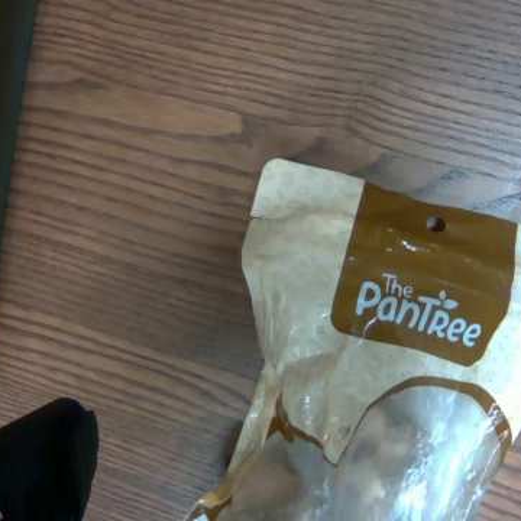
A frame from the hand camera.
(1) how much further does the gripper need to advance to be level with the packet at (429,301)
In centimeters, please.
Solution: Approx. 8.8cm.
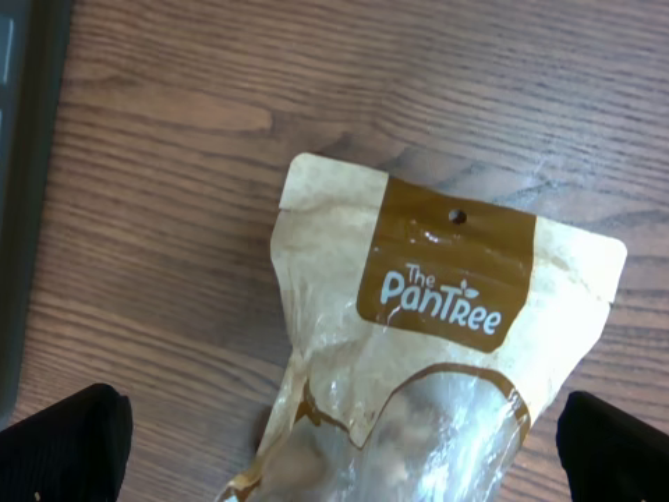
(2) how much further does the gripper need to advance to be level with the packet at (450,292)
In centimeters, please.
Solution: Approx. 8.7cm.
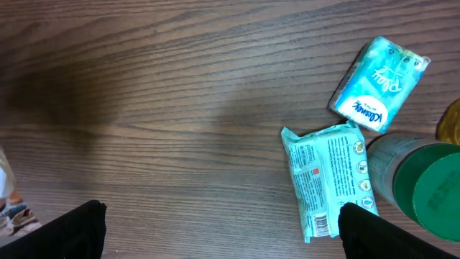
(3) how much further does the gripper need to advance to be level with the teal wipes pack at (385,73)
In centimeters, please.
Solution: Approx. 13.6cm.
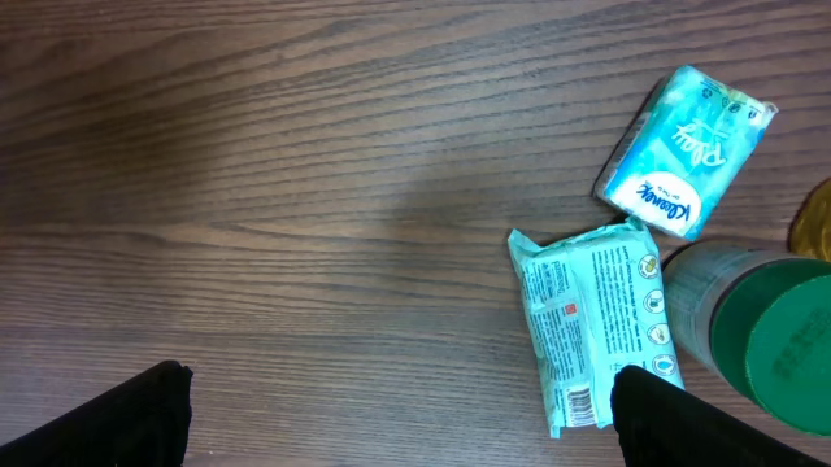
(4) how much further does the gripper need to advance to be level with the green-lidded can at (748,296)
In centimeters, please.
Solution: Approx. 7.2cm.
